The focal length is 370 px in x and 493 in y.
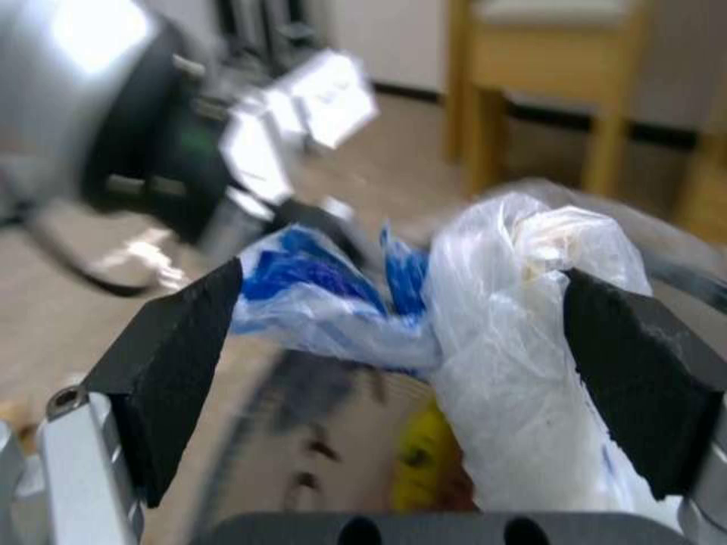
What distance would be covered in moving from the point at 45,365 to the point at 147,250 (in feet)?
1.11

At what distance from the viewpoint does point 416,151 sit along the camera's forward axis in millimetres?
1307

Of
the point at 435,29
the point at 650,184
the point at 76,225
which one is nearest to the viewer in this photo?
the point at 650,184

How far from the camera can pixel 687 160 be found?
3.460 ft

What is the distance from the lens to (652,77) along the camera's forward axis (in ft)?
3.72

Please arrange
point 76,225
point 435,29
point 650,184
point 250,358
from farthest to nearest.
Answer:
point 435,29 → point 76,225 → point 650,184 → point 250,358

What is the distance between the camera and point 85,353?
0.81 metres

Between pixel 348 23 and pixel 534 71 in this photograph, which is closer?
pixel 534 71

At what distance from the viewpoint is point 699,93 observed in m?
1.07

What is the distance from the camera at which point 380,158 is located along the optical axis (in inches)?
51.28

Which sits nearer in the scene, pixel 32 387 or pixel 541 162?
pixel 32 387

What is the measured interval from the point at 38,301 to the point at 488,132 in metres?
1.26

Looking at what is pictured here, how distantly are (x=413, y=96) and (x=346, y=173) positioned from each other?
65.8 centimetres

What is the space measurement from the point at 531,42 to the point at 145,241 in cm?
111.4

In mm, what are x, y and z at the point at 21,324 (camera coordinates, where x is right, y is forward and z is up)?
(-849, 903, -97)

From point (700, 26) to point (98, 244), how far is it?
180.5 centimetres

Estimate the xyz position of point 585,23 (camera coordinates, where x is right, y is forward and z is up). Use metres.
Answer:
(0.437, 0.730, 0.370)

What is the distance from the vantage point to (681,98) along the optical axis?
1.10m

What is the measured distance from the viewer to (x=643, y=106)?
3.840 feet

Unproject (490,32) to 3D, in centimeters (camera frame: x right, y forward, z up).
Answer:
(28.8, 84.9, 41.6)

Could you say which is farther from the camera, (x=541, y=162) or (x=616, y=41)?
(x=541, y=162)

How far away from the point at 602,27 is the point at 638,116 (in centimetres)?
63.9

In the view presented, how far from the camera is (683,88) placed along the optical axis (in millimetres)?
1092
